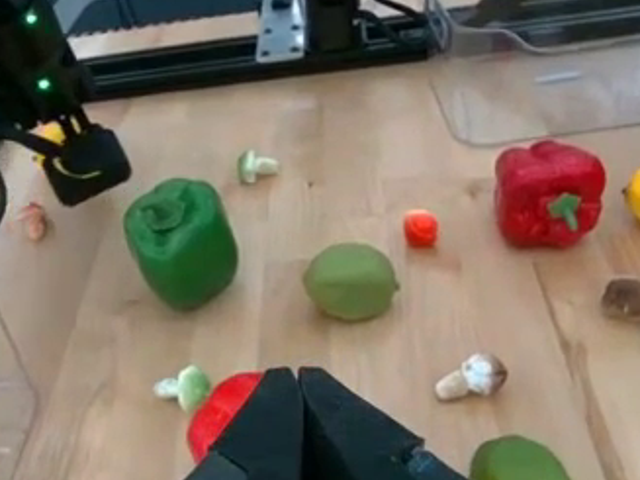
<question>If the camera were level and pointing due north, would the green pepper at (179,232) be toward the east or west?</question>
<answer>West.</answer>
<question>If the camera pans steadily, which direction, right or left, makes the red pepper at (548,175) drop out of view soonest?</question>
<answer>Left.</answer>
<question>Does nudging the red pepper at (548,175) on its left side, as the camera sees it, move it closer or farther, relative to the green pepper at (179,232)?</question>
<answer>Farther.</answer>
